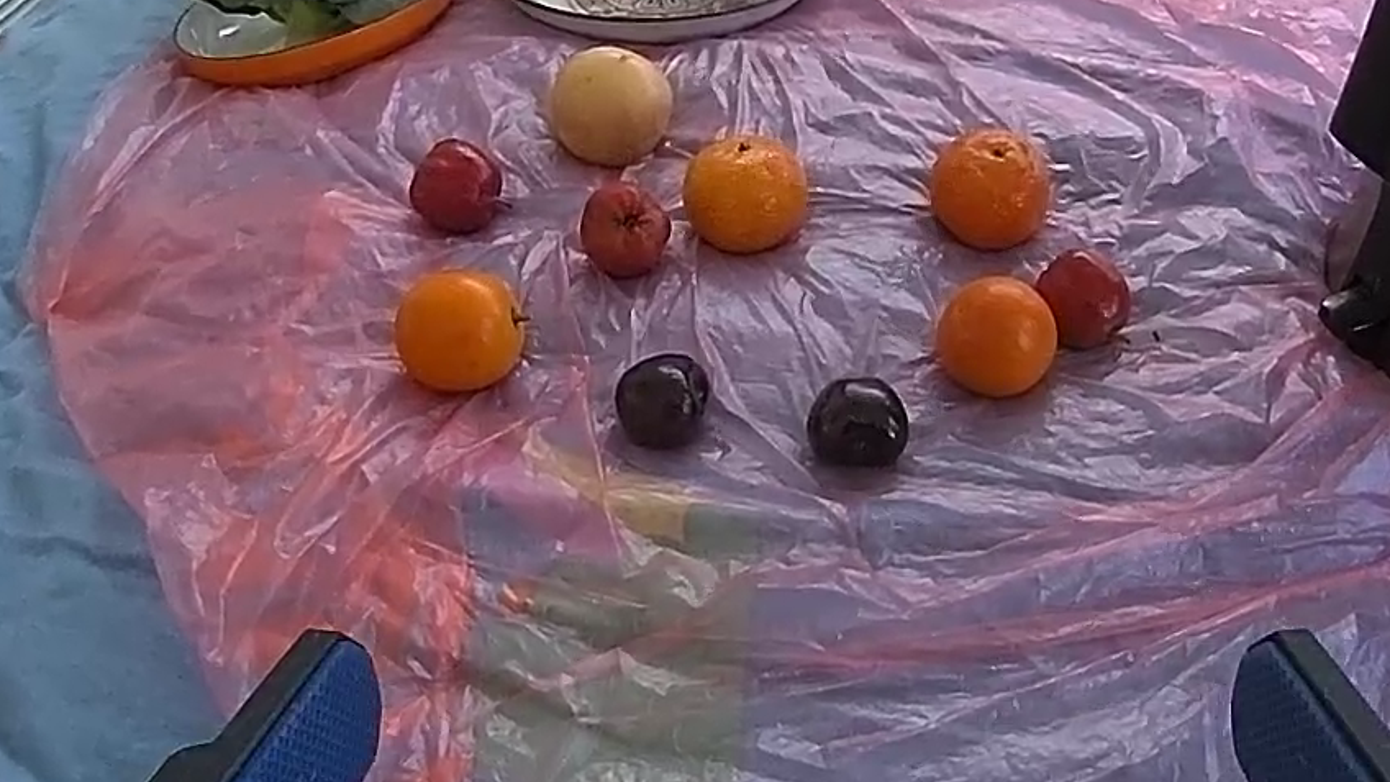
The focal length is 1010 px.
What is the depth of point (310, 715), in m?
0.091
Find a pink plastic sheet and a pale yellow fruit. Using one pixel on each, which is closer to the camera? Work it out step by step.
Pink plastic sheet: pixel (907, 731), depth ≈ 23.2 cm
Pale yellow fruit: pixel (607, 102), depth ≈ 39.6 cm
Compare the depths: 23.2 < 39.6
Closer to the camera: pink plastic sheet
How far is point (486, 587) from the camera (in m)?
0.259
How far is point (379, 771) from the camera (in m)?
0.217
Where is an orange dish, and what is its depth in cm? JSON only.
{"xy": [197, 43], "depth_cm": 47.3}
